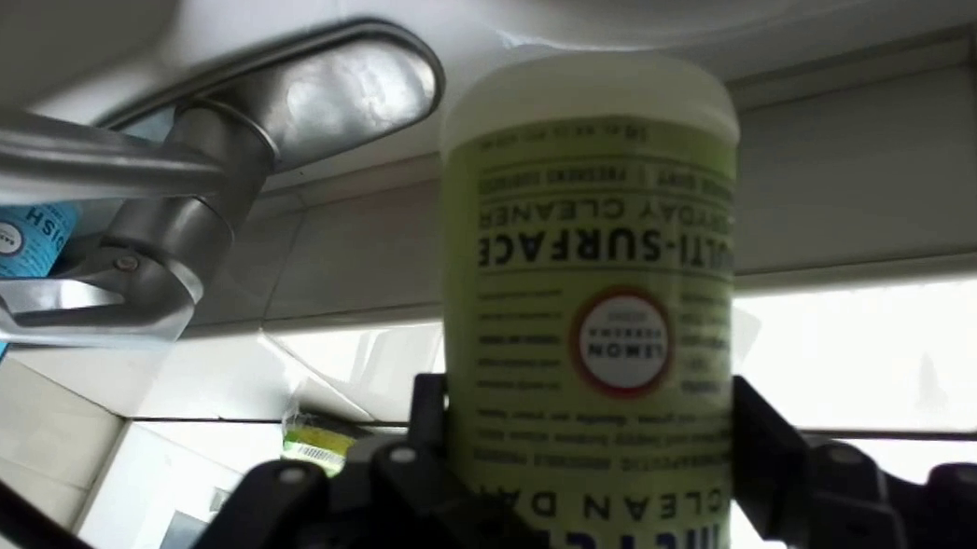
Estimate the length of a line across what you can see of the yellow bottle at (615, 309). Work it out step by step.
True span ≈ 5.9 cm
Endpoints: (443, 309), (732, 309)
Apparent span = 732 - 443 = 289 px
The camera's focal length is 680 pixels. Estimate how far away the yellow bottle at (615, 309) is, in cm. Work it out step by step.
Depth = focal length × true span / apparent span = 680 × 5.9 / 289 = 13.9 cm
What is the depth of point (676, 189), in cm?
13.0
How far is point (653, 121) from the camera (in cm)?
12.9
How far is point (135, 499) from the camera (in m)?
0.614
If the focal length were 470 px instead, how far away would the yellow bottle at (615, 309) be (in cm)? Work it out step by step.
Depth = focal length × true span / apparent span = 470 × 5.9 / 289 = 9.6 cm
